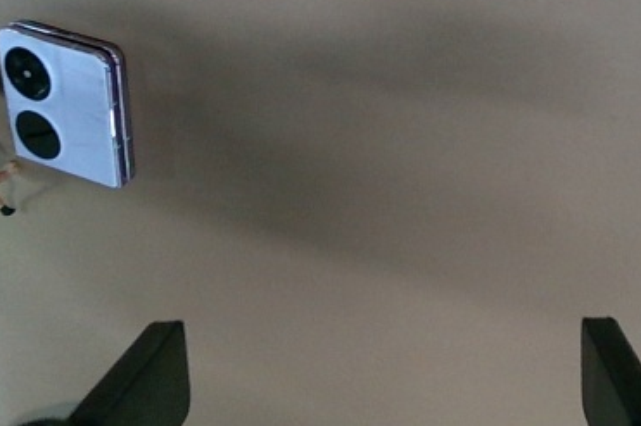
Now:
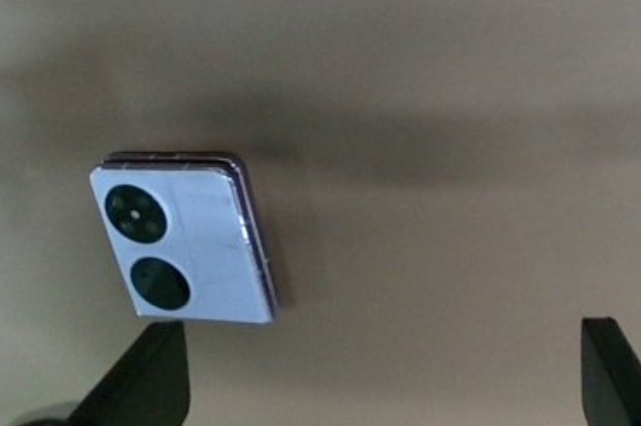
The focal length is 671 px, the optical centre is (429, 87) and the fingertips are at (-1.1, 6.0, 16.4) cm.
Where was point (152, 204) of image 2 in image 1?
[42, 69]
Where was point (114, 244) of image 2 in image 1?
[7, 93]
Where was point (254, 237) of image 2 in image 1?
[120, 117]
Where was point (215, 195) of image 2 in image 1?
[93, 75]
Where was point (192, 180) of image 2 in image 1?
[77, 59]
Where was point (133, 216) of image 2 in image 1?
[25, 75]
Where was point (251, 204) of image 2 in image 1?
[123, 90]
